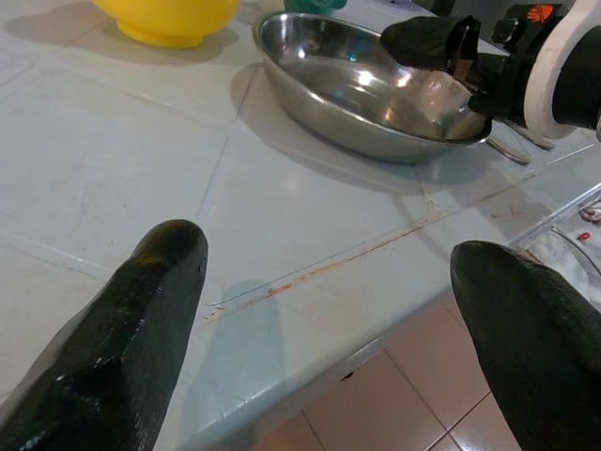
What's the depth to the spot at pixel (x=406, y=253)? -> It's 18.1 centimeters away.
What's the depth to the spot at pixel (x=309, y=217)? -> It's 17.9 centimeters away.
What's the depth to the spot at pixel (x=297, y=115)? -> It's 22.1 centimeters away.
